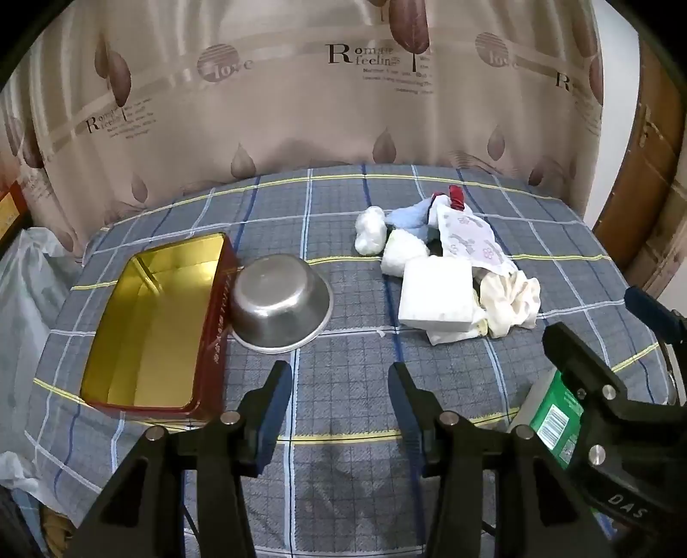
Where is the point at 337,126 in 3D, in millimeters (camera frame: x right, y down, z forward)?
(-3, -314, 418)

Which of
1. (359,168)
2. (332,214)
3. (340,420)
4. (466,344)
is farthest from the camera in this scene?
(359,168)

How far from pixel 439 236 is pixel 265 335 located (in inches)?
10.42

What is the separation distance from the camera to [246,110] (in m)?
0.367

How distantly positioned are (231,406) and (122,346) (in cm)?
19.2

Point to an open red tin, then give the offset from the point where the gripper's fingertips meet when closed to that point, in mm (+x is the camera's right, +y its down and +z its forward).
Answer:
(215, 326), offset (-123, -4, 109)

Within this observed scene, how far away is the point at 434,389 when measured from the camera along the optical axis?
8.67 inches

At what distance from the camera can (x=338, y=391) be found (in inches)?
8.93

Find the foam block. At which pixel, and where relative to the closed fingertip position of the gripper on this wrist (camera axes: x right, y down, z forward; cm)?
[434, 292], offset (8.9, -3.8, 10.3)

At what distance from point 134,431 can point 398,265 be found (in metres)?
0.349

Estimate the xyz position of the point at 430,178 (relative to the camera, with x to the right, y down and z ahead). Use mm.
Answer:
(180, -232, 462)

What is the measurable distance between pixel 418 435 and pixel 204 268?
13.86 inches

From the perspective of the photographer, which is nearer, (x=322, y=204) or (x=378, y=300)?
(x=378, y=300)

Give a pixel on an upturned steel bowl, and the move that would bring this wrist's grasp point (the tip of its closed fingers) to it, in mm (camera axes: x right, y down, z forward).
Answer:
(279,301), offset (-57, -29, 118)

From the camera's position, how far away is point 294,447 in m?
0.193

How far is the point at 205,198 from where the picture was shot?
462mm

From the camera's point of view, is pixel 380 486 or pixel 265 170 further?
pixel 265 170

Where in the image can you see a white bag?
(26, 279)

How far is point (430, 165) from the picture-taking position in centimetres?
48.3

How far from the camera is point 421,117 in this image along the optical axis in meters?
0.396

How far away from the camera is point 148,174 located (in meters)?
0.427
